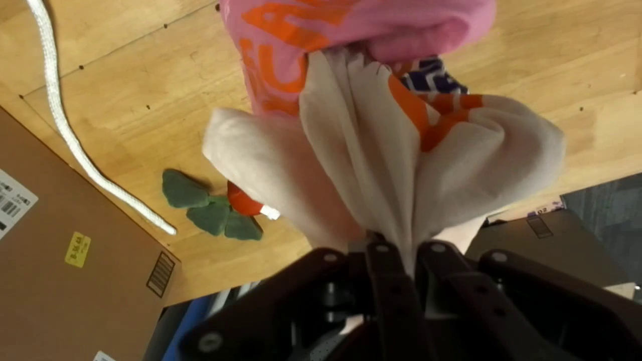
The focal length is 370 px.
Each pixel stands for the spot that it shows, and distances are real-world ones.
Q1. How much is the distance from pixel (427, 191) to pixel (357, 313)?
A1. The distance of pixel (427, 191) from pixel (357, 313) is about 5.7 cm.

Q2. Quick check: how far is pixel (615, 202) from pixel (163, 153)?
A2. Measured in 3D, the distance from pixel (615, 202) to pixel (163, 153) is 209.7 cm.

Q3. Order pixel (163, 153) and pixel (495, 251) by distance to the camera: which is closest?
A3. Looking at pixel (163, 153) and pixel (495, 251), what sits nearer the lens is pixel (495, 251).

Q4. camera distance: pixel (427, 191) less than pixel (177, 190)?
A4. yes

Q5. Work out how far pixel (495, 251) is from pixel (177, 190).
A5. A straight line from pixel (495, 251) to pixel (177, 190) would be 51.0 cm long.

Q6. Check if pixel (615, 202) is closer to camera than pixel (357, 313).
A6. no

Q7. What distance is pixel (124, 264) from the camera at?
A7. From the lens, pixel (124, 264) is about 56.3 cm away.

